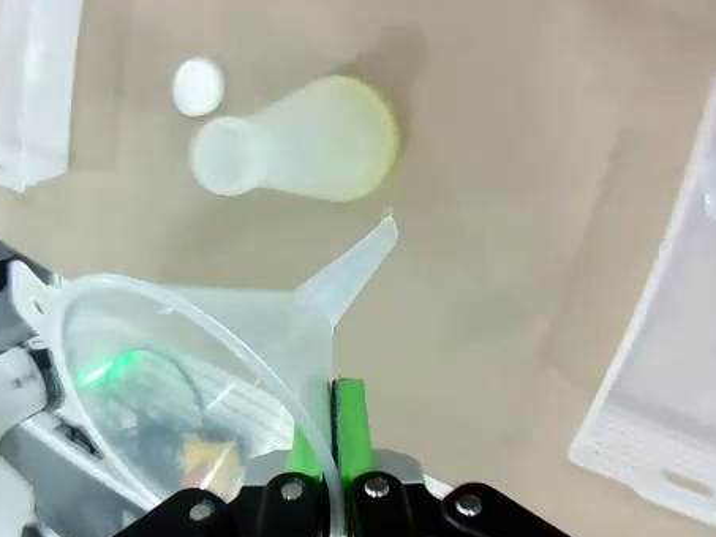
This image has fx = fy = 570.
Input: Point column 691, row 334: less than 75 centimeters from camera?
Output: Yep.
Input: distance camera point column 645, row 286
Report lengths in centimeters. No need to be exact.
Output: Around 40 centimeters.
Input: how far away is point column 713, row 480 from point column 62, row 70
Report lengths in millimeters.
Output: Around 786 millimeters.
